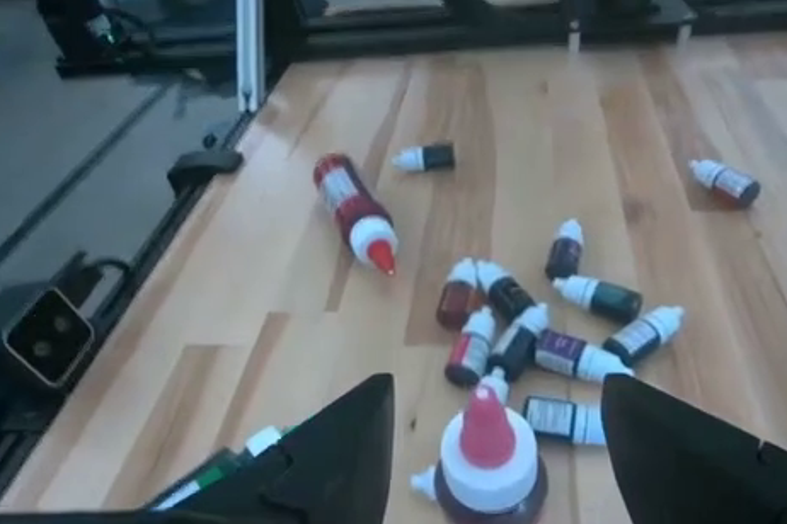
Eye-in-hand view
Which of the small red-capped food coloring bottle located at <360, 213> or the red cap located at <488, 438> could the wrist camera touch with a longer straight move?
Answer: The small red-capped food coloring bottle
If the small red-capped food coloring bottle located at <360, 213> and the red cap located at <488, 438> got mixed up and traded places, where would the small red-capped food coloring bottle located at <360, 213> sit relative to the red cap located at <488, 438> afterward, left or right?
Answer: Right
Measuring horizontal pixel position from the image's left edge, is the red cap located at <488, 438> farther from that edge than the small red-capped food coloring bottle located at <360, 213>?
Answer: Yes
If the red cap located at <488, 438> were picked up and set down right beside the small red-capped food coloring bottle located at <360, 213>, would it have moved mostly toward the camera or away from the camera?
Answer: Away from the camera
